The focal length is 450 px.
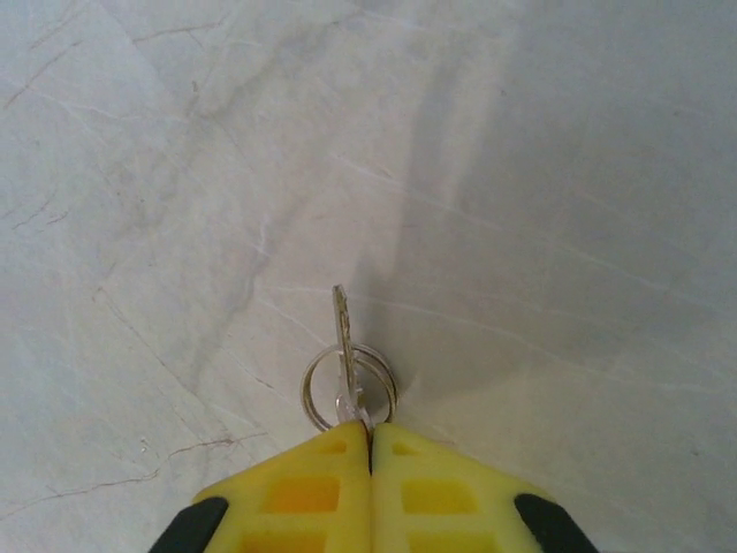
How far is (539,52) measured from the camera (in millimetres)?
71

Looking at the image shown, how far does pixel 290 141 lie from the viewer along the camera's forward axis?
0.308 ft

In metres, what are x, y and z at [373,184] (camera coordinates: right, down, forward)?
(0.002, -0.018, 0.088)

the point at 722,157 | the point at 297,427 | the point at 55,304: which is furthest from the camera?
the point at 55,304

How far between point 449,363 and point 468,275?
0.018 meters

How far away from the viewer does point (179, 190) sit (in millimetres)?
110

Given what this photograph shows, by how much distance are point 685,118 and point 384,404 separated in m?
0.073

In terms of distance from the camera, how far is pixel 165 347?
4.86 inches

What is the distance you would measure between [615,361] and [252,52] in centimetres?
9.1

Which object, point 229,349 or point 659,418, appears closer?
point 659,418

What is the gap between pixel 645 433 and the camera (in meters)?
0.076

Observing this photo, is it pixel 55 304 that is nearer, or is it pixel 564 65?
pixel 564 65

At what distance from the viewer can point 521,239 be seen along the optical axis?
3.09 inches

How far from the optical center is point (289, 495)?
7.3 centimetres

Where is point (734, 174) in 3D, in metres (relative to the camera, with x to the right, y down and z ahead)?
(0.053, -0.015, 0.064)

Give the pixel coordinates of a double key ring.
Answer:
[349, 389]

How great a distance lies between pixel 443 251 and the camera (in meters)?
0.085

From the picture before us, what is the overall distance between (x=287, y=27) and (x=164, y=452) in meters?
0.119
